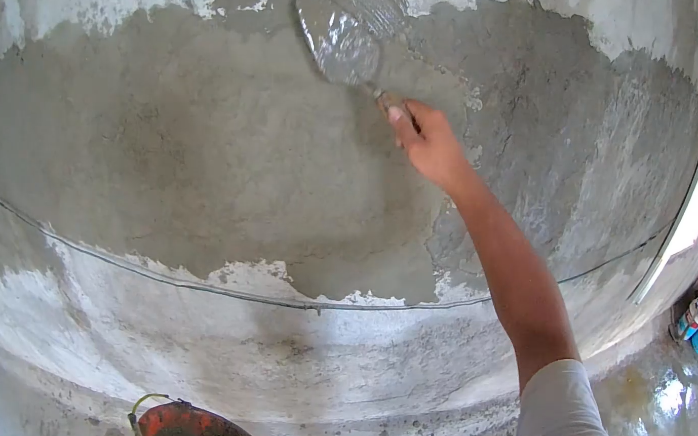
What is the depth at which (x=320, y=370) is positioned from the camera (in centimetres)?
93.9

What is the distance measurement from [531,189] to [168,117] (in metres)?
0.754

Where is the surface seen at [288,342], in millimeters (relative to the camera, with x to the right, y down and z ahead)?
(-168, 355, 826)

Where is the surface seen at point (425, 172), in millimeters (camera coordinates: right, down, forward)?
(97, -57, 385)

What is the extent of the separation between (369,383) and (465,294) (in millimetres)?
529

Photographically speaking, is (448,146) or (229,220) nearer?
(448,146)

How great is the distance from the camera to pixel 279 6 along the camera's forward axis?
0.378 m

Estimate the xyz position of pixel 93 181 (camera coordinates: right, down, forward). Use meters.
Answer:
(-0.545, -0.065, 0.500)

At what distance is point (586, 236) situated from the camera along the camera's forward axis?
73.2 cm

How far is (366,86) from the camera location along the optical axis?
44.1 cm

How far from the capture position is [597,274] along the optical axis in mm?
859

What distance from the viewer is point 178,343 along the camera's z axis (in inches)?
31.90

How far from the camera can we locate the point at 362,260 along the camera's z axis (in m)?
0.676

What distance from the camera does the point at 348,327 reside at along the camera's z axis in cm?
80.0

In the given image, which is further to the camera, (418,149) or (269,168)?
(269,168)

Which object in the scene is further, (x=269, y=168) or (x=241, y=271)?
(x=241, y=271)

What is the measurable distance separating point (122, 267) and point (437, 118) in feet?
2.534

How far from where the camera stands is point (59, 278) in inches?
25.10

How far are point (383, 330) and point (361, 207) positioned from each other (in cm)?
40.5

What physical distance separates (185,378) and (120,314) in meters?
0.391

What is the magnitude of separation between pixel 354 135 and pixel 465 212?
0.780 ft
